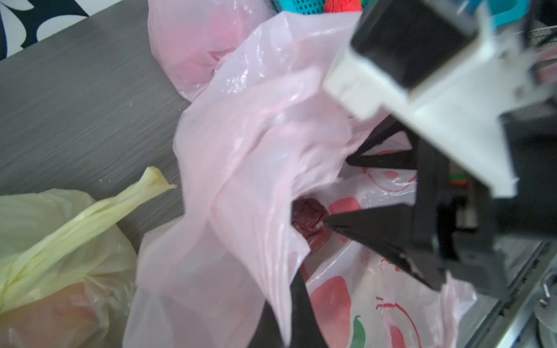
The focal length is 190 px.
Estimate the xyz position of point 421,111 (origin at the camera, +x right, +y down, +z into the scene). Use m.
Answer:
(0.054, -0.021, 0.075)

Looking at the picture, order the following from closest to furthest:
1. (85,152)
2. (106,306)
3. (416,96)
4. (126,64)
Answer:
(416,96) < (106,306) < (85,152) < (126,64)

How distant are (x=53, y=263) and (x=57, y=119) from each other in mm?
251

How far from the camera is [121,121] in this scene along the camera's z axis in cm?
28.6

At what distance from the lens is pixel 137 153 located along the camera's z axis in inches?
10.63

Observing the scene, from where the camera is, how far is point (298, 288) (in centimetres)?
7.6

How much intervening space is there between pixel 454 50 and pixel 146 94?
36.3 cm

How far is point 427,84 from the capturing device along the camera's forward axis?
0.07m

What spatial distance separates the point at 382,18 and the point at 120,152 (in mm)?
332

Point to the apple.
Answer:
(310,224)

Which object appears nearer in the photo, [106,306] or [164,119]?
[106,306]

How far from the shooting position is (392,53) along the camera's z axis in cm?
6.7

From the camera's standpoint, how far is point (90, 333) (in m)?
0.18

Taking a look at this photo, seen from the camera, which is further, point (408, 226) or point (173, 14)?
point (173, 14)

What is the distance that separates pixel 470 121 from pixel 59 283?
298 mm

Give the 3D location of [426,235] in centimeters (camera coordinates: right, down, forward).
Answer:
(6.1, 2.6, 8.2)

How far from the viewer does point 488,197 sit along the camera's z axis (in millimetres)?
78

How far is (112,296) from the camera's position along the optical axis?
0.19 meters
